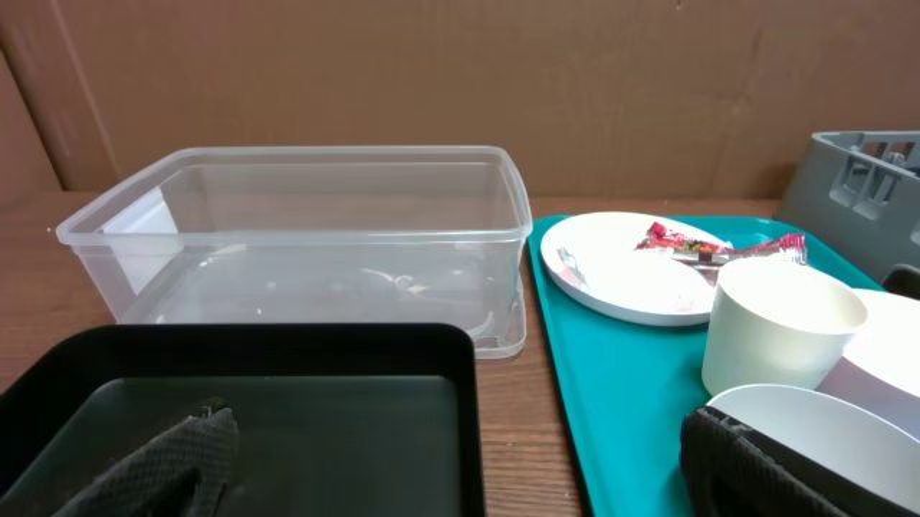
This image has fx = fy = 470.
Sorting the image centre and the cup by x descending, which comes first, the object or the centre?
the object
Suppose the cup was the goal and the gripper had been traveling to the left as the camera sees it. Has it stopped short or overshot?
overshot
